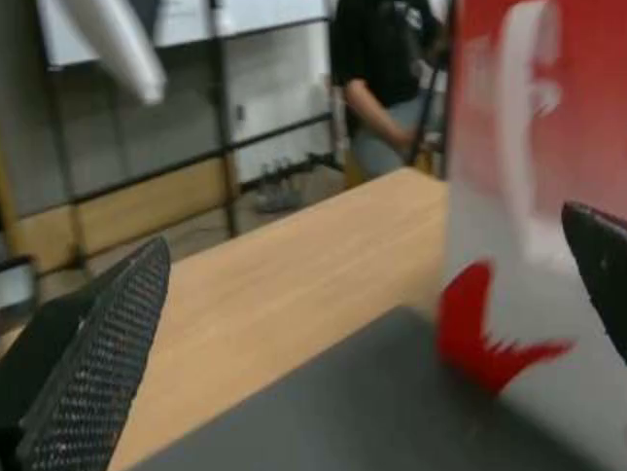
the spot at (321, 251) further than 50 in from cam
no

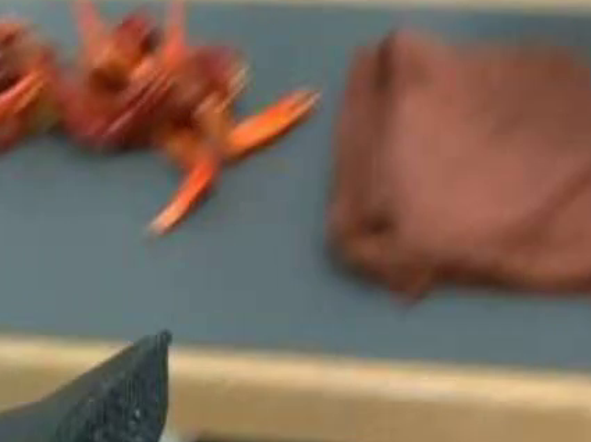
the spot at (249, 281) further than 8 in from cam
yes

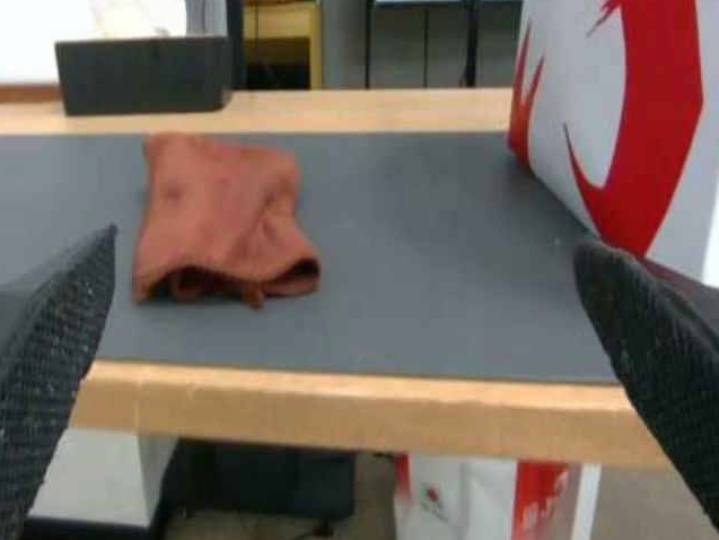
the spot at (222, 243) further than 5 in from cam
yes

